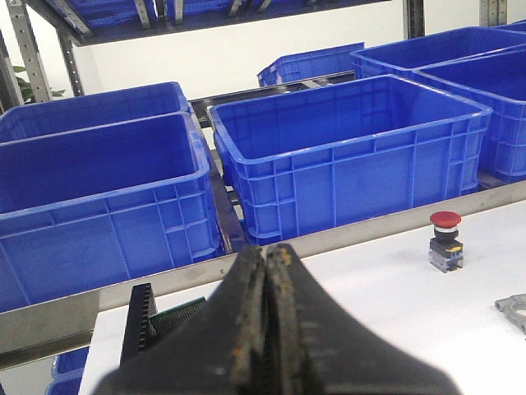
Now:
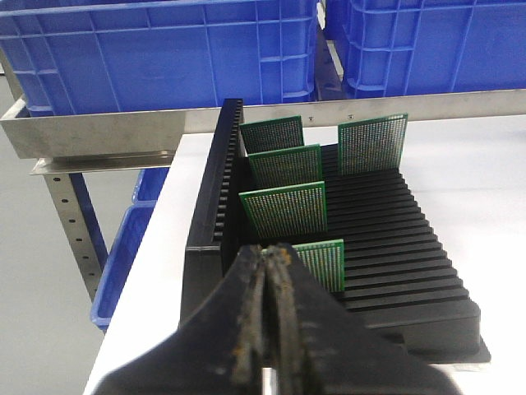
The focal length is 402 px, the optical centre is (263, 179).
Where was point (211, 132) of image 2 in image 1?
[126, 304]
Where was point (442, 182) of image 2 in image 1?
hidden
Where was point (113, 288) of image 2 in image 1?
out of view
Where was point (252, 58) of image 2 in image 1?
[157, 231]
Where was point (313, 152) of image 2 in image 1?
hidden
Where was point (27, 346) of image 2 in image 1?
out of view
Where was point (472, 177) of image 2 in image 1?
[364, 310]
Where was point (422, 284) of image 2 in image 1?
out of view
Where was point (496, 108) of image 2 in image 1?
[374, 232]
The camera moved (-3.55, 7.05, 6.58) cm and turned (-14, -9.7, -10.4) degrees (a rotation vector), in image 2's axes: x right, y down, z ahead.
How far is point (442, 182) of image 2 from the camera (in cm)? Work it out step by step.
Same point in image 1: hidden, so can't triangulate
Estimated depth ≈ 44.2 cm
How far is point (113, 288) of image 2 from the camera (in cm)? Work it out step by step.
Same point in image 1: out of view, so can't triangulate
Estimated depth ≈ 87.8 cm
